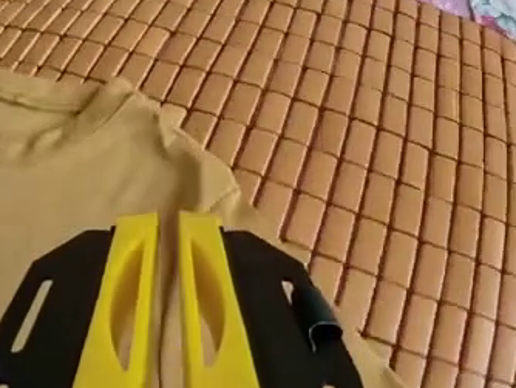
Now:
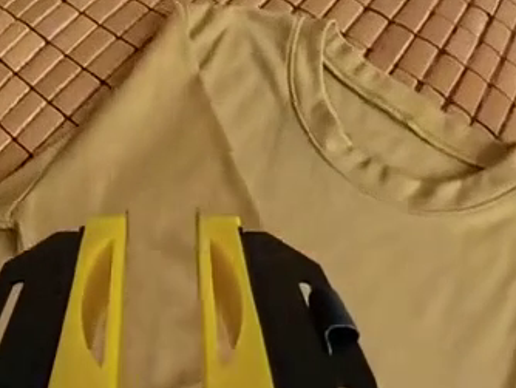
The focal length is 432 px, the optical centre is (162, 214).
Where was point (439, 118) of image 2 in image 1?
[49, 87]
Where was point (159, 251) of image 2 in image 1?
out of view
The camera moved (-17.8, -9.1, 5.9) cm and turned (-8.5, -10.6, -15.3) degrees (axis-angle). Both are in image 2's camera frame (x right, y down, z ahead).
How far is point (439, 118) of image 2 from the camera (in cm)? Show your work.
Match in image 1: (49, 87)
Lens distortion: too large to triangulate
Depth by eye ≈ 24.9 cm
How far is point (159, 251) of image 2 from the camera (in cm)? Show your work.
Match in image 1: out of view, so can't triangulate
Depth by eye ≈ 25.0 cm
